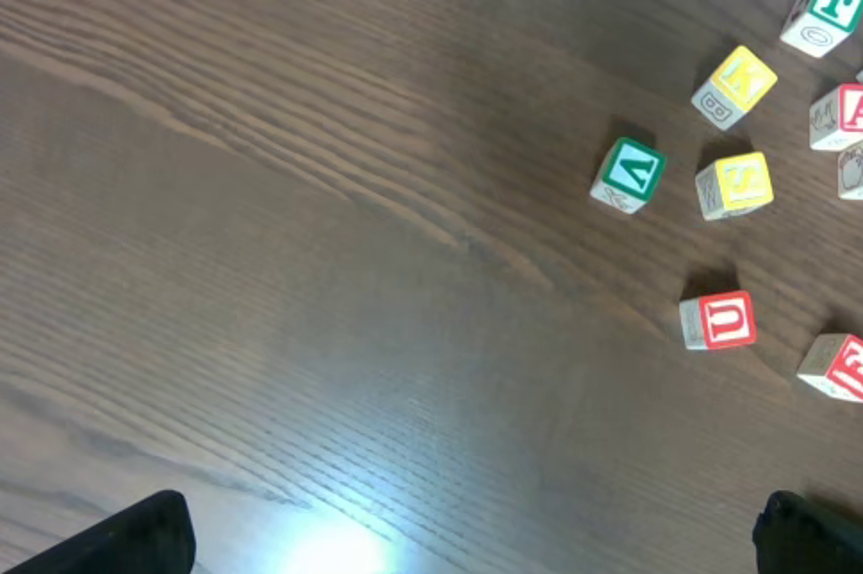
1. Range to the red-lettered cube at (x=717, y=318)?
Looks like 33.0 centimeters.
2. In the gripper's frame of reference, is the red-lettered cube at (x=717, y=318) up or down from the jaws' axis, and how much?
Go 7.1 centimeters down.
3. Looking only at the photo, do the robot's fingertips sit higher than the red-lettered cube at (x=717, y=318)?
No.
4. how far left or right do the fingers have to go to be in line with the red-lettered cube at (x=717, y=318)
I'd say 14.1 centimeters right.
